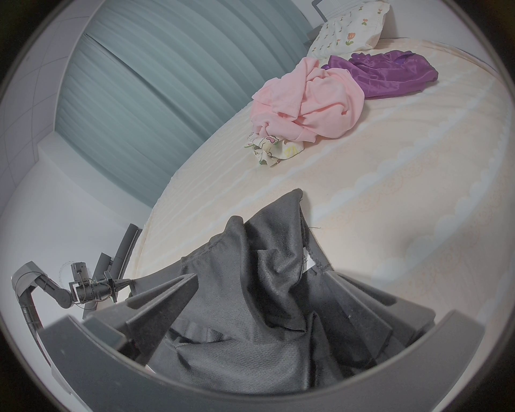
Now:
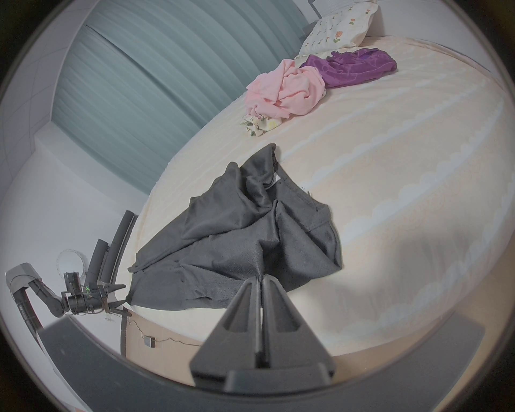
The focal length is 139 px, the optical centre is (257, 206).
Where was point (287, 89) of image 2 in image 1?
[314, 100]
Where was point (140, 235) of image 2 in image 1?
[138, 264]
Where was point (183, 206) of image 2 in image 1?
[178, 252]
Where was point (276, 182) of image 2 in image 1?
[307, 271]
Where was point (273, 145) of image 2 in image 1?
[299, 192]
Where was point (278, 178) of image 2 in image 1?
[310, 262]
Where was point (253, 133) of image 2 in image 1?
[263, 162]
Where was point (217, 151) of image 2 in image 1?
[217, 179]
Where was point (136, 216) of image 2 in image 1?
[139, 230]
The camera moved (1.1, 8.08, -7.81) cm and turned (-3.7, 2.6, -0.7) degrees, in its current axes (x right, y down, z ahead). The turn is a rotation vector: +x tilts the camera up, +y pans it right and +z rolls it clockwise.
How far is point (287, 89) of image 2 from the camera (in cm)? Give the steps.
In image 1: (314, 100)
Lens distortion: too large to triangulate
Estimated depth ≈ 22.2 cm
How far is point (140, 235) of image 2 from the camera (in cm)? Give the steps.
In image 1: (138, 264)
Lens distortion: too large to triangulate
Estimated depth ≈ 57.2 cm
